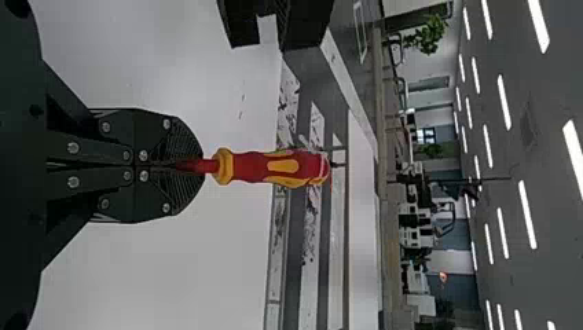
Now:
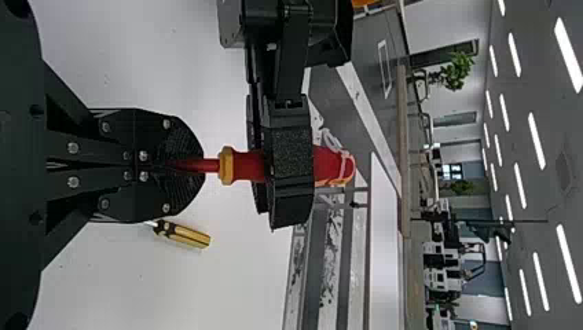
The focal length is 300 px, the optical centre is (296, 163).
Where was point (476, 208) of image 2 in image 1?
[447, 170]
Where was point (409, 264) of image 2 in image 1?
[385, 225]
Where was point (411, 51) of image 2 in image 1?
[386, 14]
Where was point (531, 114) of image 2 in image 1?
[500, 76]
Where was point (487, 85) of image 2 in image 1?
[460, 49]
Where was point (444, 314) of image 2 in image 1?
[417, 268]
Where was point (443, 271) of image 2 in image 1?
[417, 229]
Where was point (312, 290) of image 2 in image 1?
[294, 252]
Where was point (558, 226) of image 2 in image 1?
[520, 182]
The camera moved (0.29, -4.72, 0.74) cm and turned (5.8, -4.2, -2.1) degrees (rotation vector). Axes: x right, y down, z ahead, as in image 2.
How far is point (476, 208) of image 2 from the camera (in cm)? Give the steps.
Same point in image 1: (447, 170)
Lens distortion: small
Corrected for the turn = (447, 170) rotated by (-5.8, 4.2, 2.1) degrees = (476, 208)
Parallax in x = 476 - 476 = 0 px, too small to triangulate
Depth ≈ 1204.6 cm
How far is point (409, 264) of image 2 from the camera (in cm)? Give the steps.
Same point in image 1: (385, 225)
Lens distortion: small
Corrected for the turn = (385, 225) rotated by (-5.8, 4.2, 2.1) degrees = (409, 263)
Parallax in y = 263 - 264 = -1 px, too small to triangulate
Depth ≈ 641.9 cm
